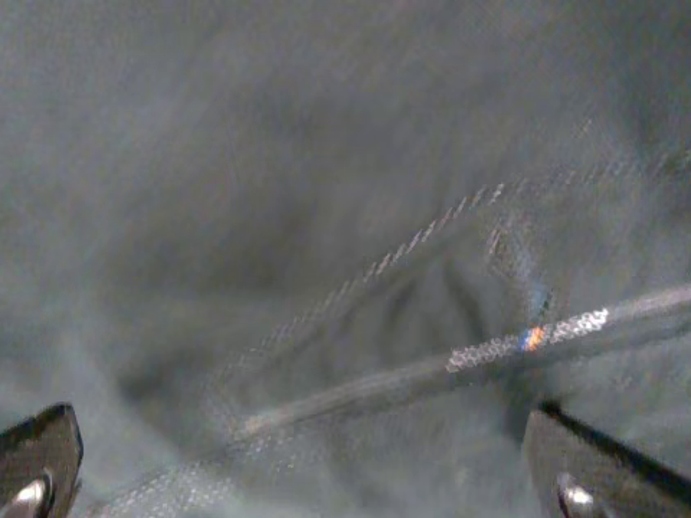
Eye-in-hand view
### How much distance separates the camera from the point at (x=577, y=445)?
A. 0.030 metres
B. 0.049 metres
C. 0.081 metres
C.

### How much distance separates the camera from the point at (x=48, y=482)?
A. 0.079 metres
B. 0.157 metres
A.

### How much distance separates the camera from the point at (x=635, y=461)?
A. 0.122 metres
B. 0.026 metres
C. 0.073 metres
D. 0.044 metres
C.

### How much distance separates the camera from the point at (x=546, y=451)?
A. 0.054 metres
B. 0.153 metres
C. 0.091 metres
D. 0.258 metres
C.

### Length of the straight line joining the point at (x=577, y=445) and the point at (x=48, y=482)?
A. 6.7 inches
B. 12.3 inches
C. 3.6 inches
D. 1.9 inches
C.

